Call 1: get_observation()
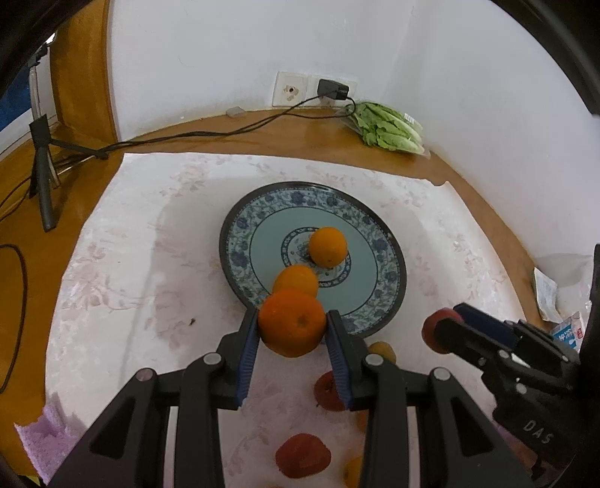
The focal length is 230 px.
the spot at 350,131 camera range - 17.6 inches
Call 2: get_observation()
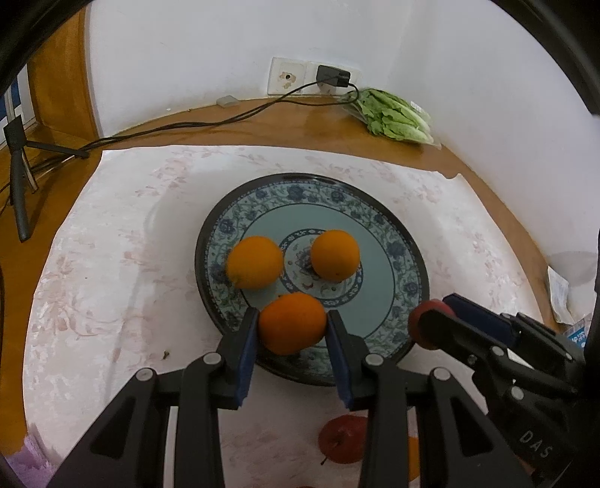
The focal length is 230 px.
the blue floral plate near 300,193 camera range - 8.0 inches
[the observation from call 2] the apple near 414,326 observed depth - 4.4 inches
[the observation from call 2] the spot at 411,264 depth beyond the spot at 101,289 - 2.0 inches
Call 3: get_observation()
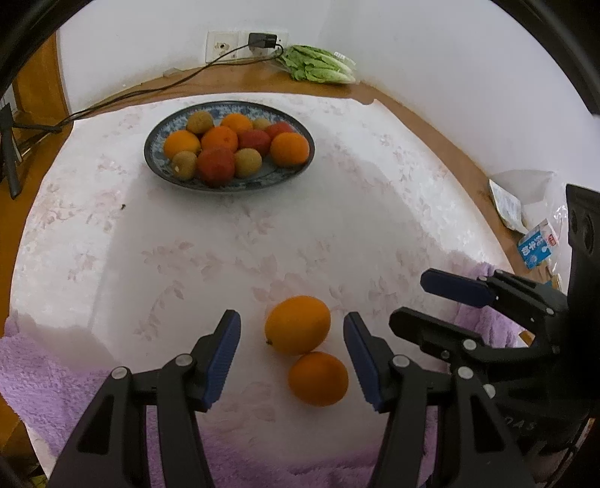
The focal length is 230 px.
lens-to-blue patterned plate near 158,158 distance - 7.0 inches
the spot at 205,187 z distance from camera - 6.7 inches
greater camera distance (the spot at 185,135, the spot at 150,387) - the spot at 185,135
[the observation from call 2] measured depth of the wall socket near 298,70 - 14.4 inches
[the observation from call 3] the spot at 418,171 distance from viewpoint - 11.3 inches
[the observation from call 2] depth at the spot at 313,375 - 4.4 inches
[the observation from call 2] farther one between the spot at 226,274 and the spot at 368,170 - the spot at 368,170
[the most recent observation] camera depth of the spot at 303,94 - 14.0 inches
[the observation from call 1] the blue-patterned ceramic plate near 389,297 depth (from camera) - 7.5 inches
